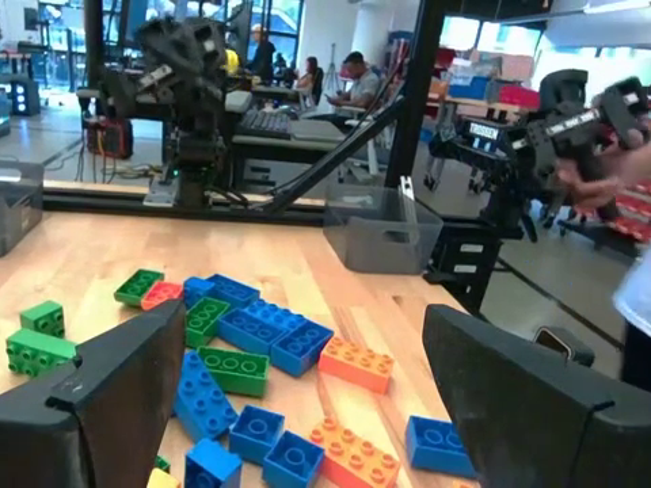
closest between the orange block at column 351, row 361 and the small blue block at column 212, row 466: small blue block
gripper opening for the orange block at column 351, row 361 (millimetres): 34
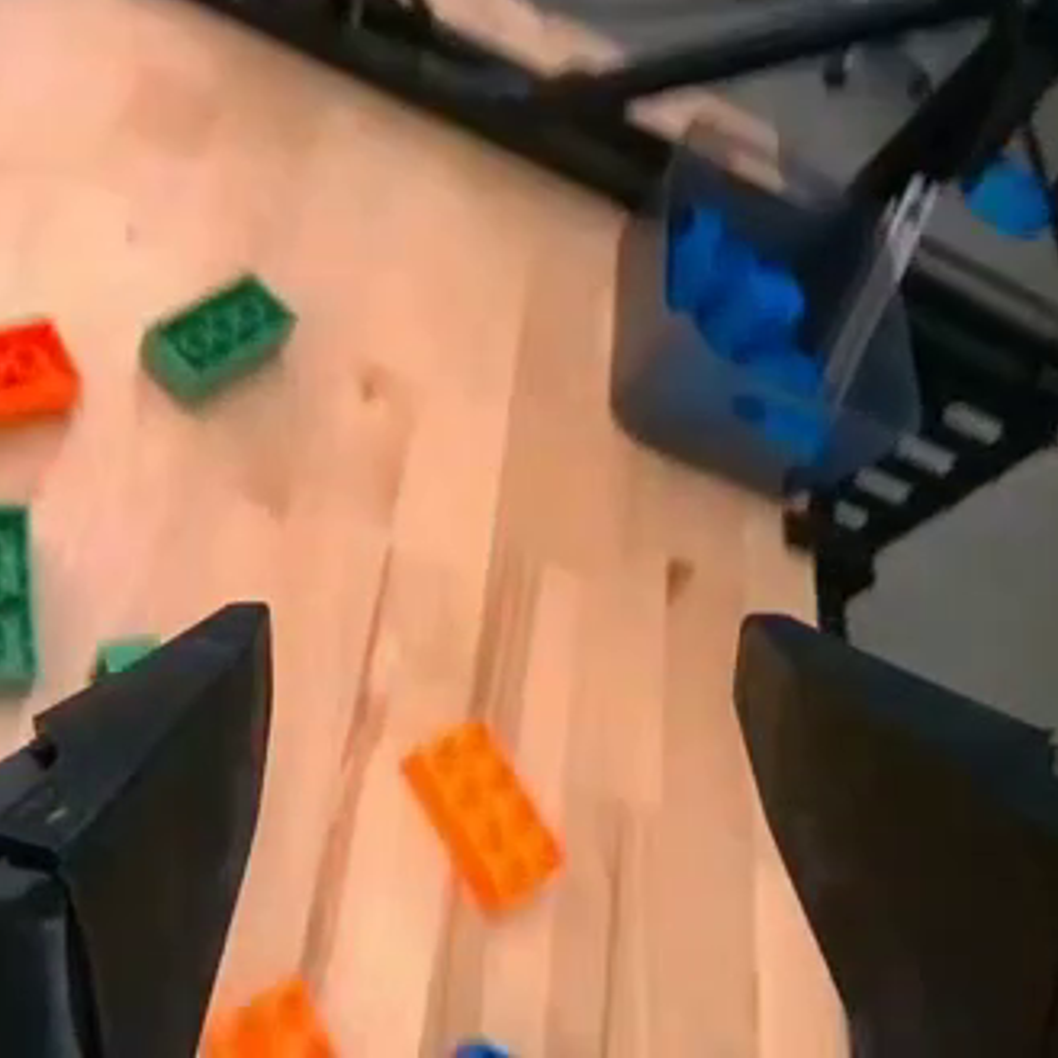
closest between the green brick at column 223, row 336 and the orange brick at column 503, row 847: orange brick
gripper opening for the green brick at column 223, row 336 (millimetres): 39
